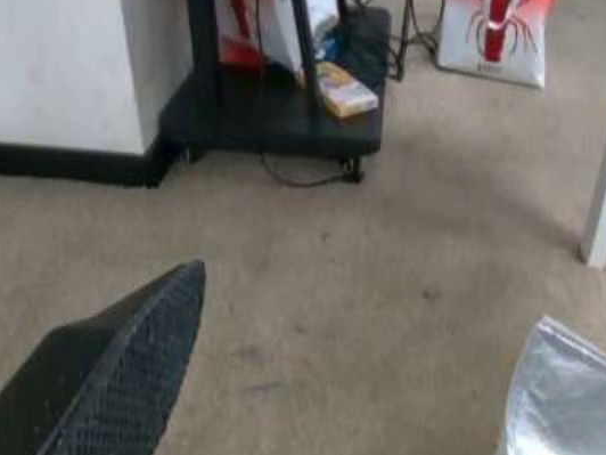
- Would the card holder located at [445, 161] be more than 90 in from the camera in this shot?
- Not in frame
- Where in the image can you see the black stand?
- [277, 118]
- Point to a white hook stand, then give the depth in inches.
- No white hook stand visible
